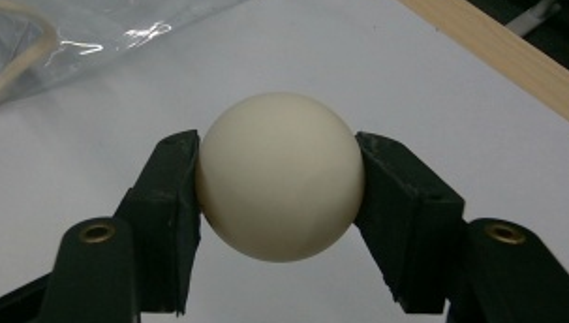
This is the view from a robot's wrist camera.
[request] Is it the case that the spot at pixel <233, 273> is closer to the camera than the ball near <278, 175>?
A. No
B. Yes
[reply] A.
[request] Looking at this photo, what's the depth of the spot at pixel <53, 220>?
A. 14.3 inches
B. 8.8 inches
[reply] B.
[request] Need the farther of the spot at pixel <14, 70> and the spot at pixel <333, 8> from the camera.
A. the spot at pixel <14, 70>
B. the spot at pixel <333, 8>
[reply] B.
